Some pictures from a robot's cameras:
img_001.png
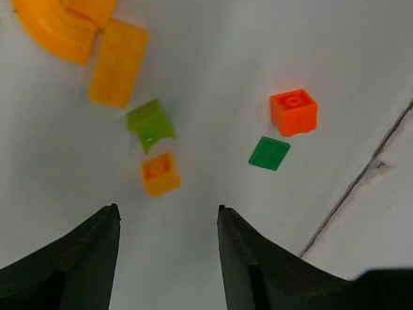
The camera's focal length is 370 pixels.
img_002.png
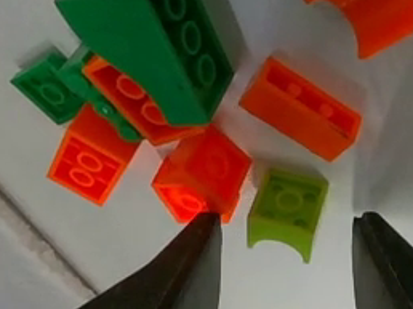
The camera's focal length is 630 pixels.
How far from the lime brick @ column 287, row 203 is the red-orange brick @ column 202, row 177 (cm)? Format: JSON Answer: {"value_cm": 2.2}
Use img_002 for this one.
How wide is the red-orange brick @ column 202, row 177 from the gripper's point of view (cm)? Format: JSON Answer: {"value_cm": 2.3}
